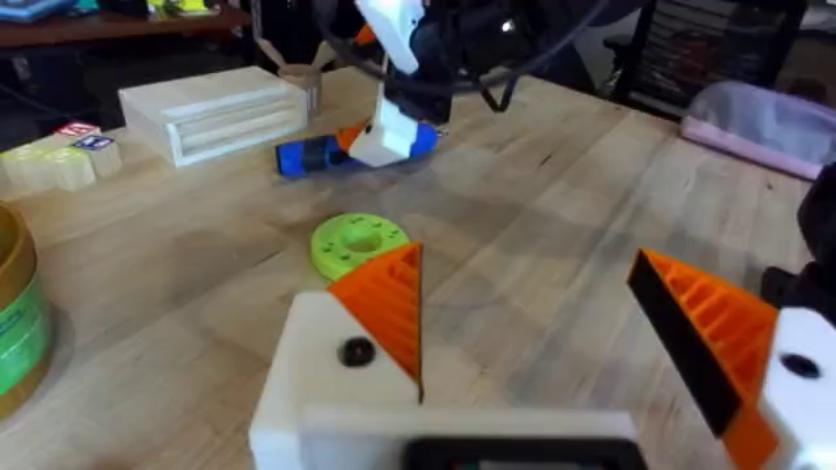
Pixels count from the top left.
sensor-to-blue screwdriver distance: 0.545 m
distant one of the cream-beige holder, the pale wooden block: the cream-beige holder
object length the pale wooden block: 0.238 m
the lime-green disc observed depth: 0.452 m
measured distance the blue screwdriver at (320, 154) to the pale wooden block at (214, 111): 0.146 m
